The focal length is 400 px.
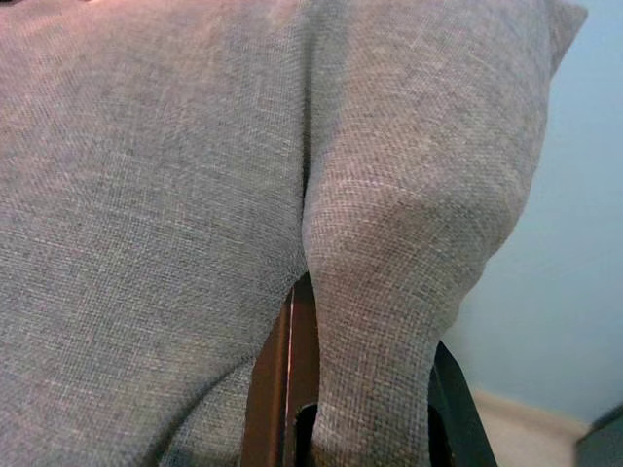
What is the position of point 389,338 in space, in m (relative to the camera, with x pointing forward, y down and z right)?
(0.064, 0.018, 0.013)

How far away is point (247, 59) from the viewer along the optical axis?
4.23 inches

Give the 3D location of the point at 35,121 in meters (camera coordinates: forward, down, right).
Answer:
(0.098, -0.027, -0.069)

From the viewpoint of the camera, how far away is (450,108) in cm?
8.2

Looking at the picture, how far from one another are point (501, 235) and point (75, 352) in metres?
0.089

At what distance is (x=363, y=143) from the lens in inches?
3.20

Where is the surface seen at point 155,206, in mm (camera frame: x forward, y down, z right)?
(91, -5, -36)

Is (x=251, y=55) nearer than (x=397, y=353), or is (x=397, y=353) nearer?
(x=397, y=353)

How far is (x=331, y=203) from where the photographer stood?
0.256 feet

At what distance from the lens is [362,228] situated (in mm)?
72

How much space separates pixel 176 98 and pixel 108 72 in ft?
0.064

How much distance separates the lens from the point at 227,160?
98 millimetres

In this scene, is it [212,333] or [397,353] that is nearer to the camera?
[397,353]

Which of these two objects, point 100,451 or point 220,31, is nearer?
point 100,451

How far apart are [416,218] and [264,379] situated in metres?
0.039

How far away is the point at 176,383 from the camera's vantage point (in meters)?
0.083

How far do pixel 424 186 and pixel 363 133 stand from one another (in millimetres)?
19

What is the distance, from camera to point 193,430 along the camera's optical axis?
8.3cm

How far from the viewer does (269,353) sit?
7.3 cm

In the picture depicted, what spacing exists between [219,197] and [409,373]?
5.8 centimetres

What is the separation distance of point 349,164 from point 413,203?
0.053 ft
